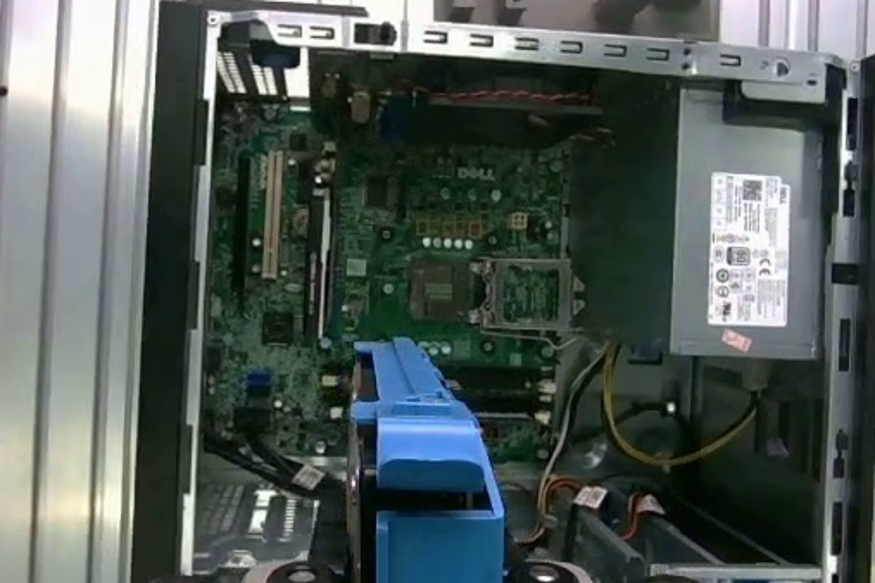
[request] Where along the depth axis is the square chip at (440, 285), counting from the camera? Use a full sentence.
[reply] The camera is separated from the square chip at (440, 285) by 47.8 cm.
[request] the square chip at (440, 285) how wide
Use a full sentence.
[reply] The true width of the square chip at (440, 285) is 4.5 cm.
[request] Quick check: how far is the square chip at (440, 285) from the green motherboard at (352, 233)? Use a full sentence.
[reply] distance from the square chip at (440, 285) to the green motherboard at (352, 233) is roughly 7.1 cm
